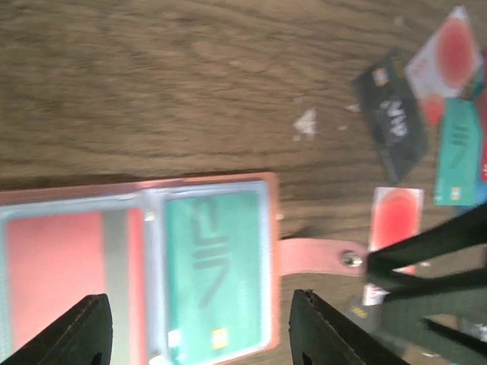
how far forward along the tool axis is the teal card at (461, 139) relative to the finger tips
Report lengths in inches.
8.2 in.
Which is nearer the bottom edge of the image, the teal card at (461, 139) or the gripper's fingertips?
The gripper's fingertips.
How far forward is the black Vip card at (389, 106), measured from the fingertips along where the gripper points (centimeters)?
17.7 cm.
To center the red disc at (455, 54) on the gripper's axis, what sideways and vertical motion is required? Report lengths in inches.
8.0 in right, 1.9 in up.
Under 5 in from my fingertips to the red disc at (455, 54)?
No.
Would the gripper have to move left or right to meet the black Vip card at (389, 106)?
Right.
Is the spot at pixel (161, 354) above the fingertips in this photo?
No.
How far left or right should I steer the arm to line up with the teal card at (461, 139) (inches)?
8.5 in right.
